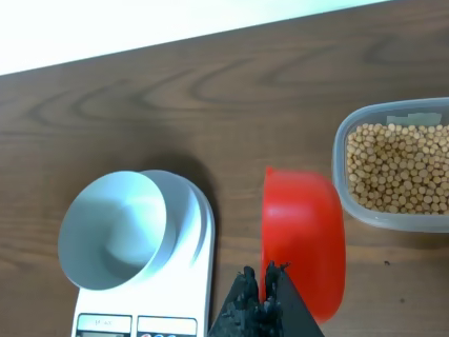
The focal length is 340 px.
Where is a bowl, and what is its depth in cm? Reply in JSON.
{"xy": [446, 111], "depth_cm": 30.9}
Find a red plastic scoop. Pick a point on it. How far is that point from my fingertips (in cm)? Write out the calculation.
Where the fingertips would meet: at (251, 303), depth ≈ 9.5 cm
Red plastic scoop: at (303, 226), depth ≈ 11.1 cm
Ahead = object depth − fingertip depth = 11.1 − 9.5 = 1.6 cm
Right of the fingertips ≈ 1.7 cm
Down from the fingertips ≈ -1.9 cm
Straight-line distance = √(ahead² + right² + down²) = √(1.6² + 1.7² + (-1.9)²) = 3.0 cm
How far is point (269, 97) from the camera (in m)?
0.446
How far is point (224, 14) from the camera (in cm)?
49.3
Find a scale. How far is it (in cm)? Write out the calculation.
Location: (140, 329)
Opposite edges: (64, 270), (211, 270)
Size in pixels = 211 − 64 = 147 px
Real size ≈ 14.1 cm
Depth = focal length × real size / size in pixels = 340 × 14.1 / 147 = 32.6 cm
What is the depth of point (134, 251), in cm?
36.1
